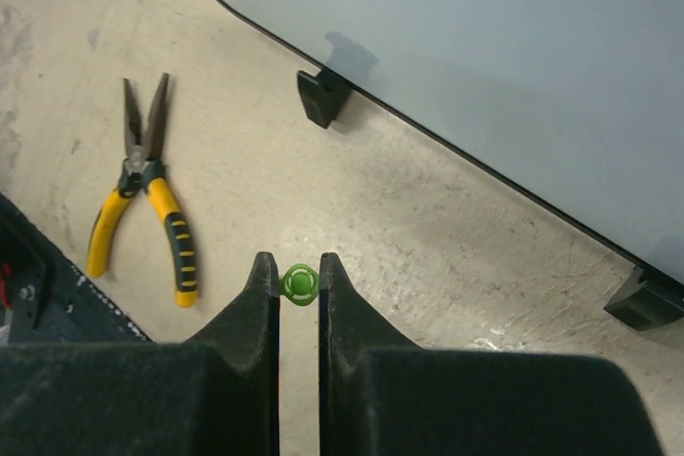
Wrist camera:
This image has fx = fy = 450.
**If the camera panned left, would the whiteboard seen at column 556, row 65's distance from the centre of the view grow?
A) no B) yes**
B

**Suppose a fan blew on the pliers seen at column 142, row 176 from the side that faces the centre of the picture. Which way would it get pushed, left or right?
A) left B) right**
A

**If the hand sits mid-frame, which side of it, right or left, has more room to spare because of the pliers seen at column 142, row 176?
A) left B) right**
B

